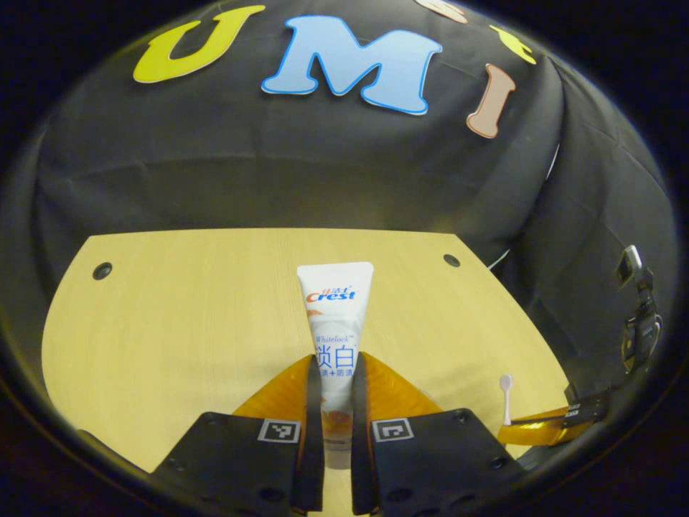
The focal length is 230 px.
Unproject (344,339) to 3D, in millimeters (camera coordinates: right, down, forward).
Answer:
(0, 51, 119)

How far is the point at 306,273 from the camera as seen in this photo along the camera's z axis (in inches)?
5.27

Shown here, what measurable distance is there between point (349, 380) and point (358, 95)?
0.548 metres

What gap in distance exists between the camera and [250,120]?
1.210 feet

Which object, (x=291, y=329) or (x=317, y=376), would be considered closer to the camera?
(x=317, y=376)

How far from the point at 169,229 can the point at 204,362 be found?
17.42 inches

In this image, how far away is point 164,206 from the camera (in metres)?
0.440

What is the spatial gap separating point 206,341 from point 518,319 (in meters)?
0.665

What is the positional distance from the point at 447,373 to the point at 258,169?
593 millimetres

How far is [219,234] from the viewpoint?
1.622 feet

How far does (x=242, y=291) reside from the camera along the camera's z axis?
377 millimetres

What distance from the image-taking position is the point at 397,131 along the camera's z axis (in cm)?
42.5

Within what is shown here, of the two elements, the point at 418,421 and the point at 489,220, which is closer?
the point at 418,421

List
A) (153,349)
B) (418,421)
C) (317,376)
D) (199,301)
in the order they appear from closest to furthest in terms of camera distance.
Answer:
(418,421), (317,376), (153,349), (199,301)

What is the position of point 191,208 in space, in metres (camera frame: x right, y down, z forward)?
(-0.389, -0.147, 0.475)

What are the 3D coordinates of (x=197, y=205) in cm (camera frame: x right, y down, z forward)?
(-37.0, -15.4, 47.6)

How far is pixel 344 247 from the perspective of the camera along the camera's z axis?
54.1 centimetres

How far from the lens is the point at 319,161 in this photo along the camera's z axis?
471 millimetres

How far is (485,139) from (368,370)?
2.102ft

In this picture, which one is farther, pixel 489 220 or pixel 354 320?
pixel 489 220

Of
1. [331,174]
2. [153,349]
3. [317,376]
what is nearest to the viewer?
[317,376]

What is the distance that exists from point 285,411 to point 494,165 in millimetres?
721

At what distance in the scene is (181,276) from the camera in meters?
0.370
